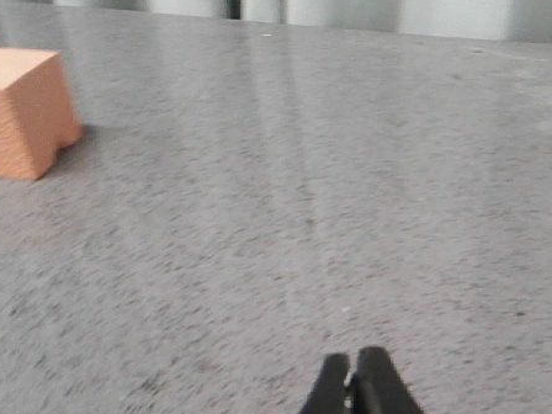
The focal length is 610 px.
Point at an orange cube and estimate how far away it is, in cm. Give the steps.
Pixel: (16, 113)
Edges: (22, 48), (22, 179)
Span in pixels = 179 - 48 = 131 px
Actual span ~ 8.1 cm
Depth = focal length * actual span / span in pixels = 610 * 8.1 / 131 = 37.7 cm
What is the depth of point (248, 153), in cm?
40.8
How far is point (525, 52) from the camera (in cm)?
59.3
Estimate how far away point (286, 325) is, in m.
0.276
